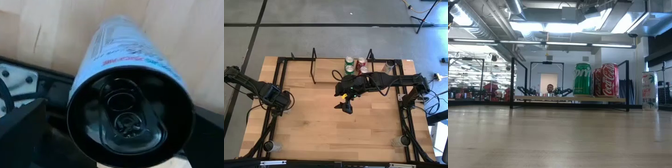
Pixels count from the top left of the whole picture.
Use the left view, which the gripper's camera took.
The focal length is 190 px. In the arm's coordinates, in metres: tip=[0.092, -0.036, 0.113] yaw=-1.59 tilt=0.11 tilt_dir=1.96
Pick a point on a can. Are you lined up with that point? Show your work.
Can: pixel (129, 111)
Going straight down, the gripper lands at: (105, 105)
Offset right in the image ≈ 0.011 m
Offset up in the image ≈ 0.013 m (measured parallel to the ground, though from here the point appears below the landing spot)
Image right, in the arm's axes = (cos(yaw), sin(yaw)) = (cos(-1.59), sin(-1.59)) = (-0.019, -1.000)
Image up, in the arm's axes = (-sin(yaw), cos(yaw)) = (1.000, -0.019)
Move = offset right × image right + offset up × image up = 0.011 × (-0.019, -1.000) + 0.013 × (1.000, -0.019) = (0.013, -0.011) m
Target = tip + move = (0.092, -0.036) + (0.013, -0.011) = (0.105, -0.047) m
Distance to move = √(0.013² + (-0.011)²) = 0.017 m
Lined up (within 0.02 m)? 0.017 < 0.02, so yes
